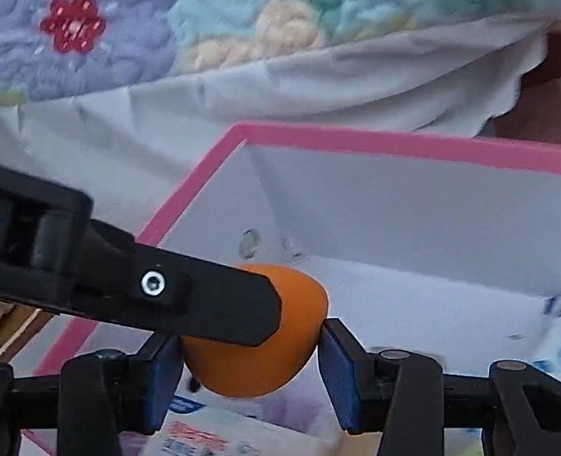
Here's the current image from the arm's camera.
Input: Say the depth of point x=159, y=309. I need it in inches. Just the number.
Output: 4.1
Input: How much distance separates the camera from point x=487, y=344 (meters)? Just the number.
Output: 0.280
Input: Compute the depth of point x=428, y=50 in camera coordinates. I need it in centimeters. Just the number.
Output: 31.7
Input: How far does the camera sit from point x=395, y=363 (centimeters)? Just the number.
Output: 9.9
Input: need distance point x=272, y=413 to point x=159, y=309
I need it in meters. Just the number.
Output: 0.187
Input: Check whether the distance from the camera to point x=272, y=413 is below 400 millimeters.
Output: yes
